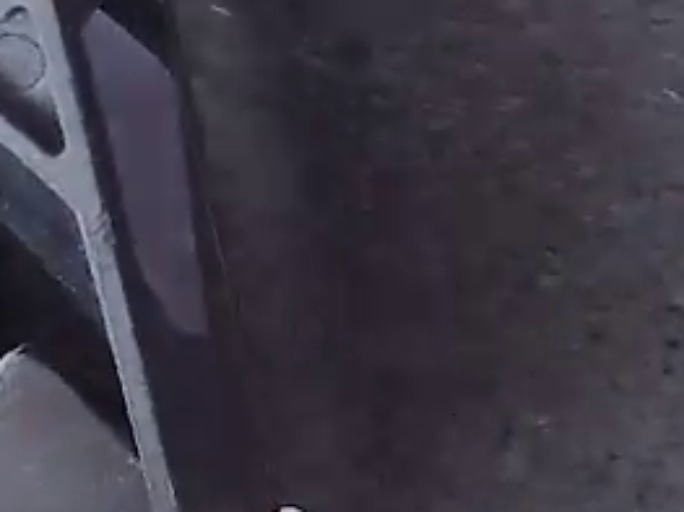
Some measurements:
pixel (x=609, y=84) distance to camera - 114 millimetres.
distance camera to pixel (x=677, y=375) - 123 millimetres.
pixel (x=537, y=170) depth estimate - 117 millimetres.
